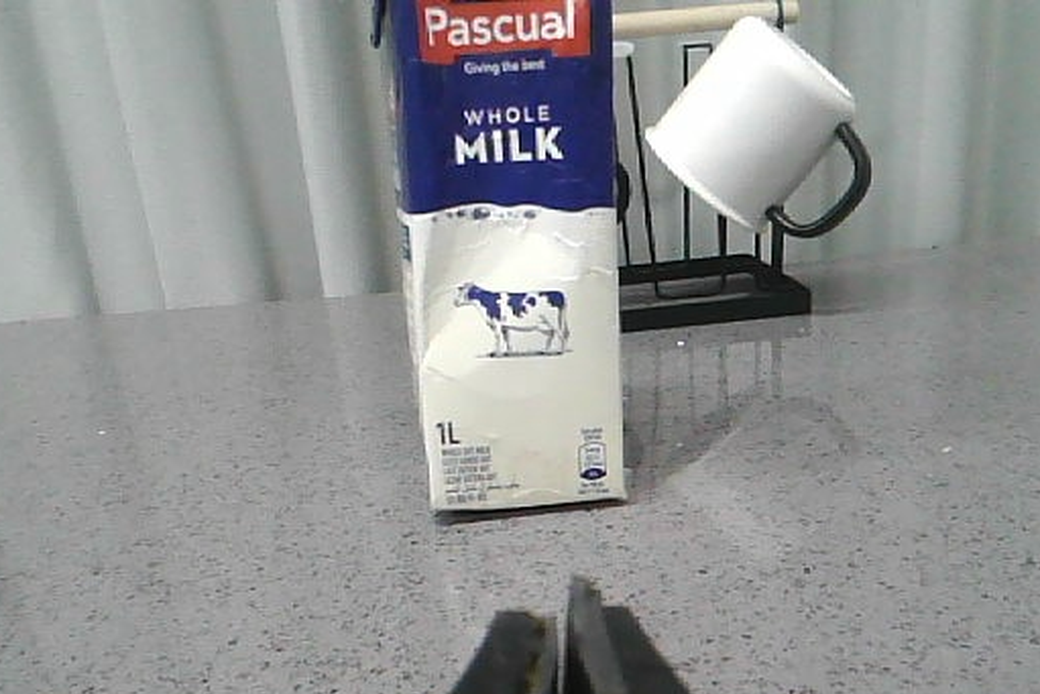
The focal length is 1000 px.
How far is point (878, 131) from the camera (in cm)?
75.7
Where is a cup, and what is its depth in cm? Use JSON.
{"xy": [764, 110], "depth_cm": 53.7}
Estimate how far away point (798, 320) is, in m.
0.601
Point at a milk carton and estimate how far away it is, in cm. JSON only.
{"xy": [501, 82], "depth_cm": 32.1}
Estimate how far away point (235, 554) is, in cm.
35.9
